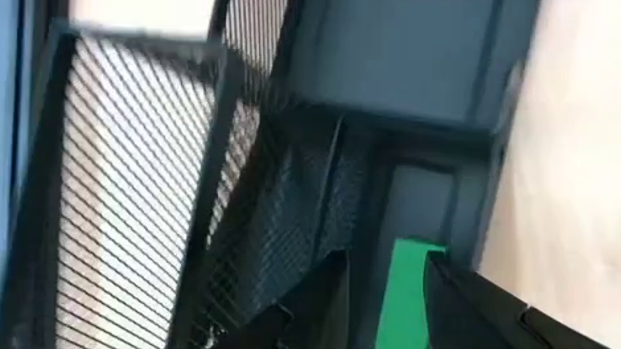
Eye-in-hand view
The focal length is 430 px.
- What distance is pixel x=406, y=304 from the camera at, in inches? Round it. Just the number.
= 6
- What's the depth of pixel x=436, y=56 in this frame, in inches? Round it. Just the number.
= 7
- From where this photo was taken, how far away is pixel x=422, y=35, in inches? Round it. Just the number.
= 7
- Which object has the greater depth, pixel x=291, y=275 or pixel x=486, y=337?
= pixel x=291, y=275
- If I'm looking through this camera, how far away is pixel x=238, y=21, in inches? Round it. Just the number.
= 7
- I'd like to know the distance between pixel x=486, y=337 and pixel x=406, y=304. In inches, please. Round it. Just the number.
= 4
- Not the pixel distance, the real one: how far is pixel x=436, y=56 from pixel x=238, y=21, in inches? Round it. Just the number.
= 3
- how far is pixel x=260, y=213 from pixel x=422, y=35 in real life
In inches, please. Round it. Just the number.
= 4
